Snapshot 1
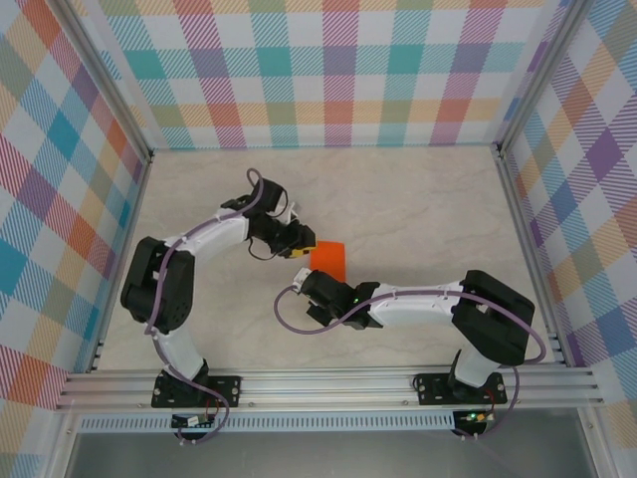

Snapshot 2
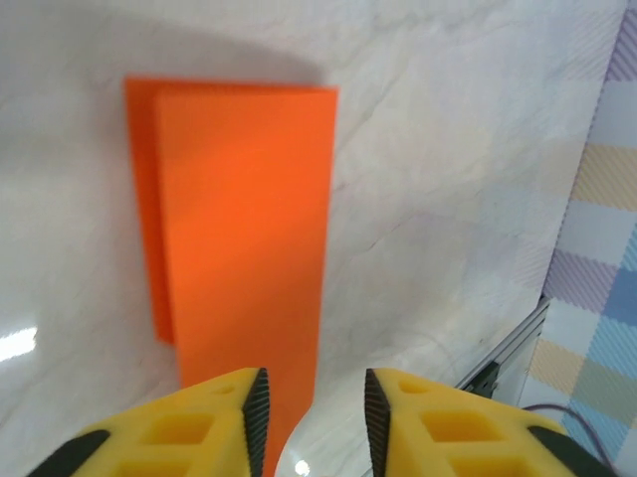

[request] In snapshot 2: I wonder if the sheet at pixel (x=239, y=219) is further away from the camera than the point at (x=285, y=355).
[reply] Nope
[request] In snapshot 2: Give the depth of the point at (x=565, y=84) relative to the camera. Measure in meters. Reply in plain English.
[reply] About 0.395 m from the camera.
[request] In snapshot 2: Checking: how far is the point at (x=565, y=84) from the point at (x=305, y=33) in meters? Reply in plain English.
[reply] It's about 0.355 m.
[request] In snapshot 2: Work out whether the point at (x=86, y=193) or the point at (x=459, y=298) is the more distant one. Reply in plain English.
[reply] Farther: the point at (x=459, y=298)
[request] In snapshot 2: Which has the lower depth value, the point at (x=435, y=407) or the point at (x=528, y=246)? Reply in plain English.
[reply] The point at (x=435, y=407) sits closer.
